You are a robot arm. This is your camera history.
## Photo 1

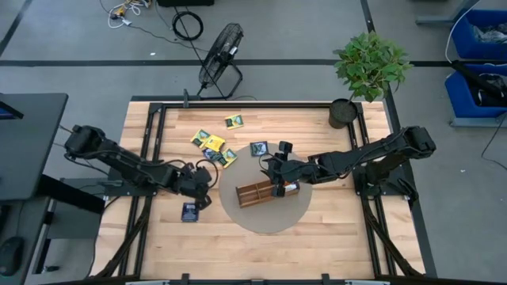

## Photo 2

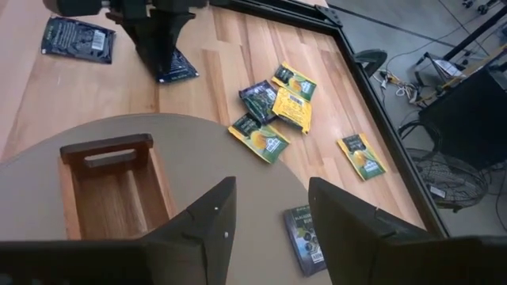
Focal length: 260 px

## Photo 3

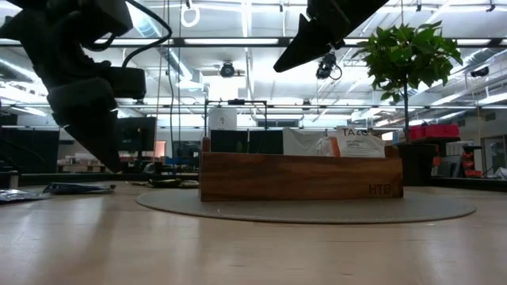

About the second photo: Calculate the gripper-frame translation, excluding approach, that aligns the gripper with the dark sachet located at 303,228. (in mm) right 51, down 146
